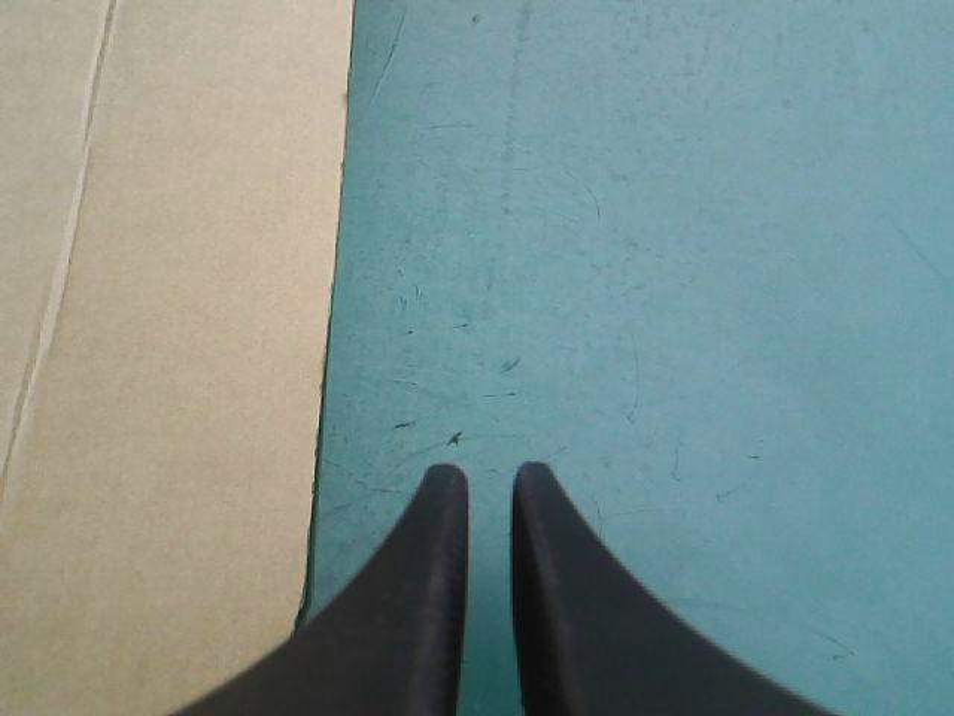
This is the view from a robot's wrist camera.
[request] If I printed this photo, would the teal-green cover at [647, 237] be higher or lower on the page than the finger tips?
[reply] Higher.
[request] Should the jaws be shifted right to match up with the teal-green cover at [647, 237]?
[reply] Yes.
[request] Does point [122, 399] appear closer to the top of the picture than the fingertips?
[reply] Yes.
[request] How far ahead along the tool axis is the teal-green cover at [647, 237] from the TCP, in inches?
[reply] 6.7 in.
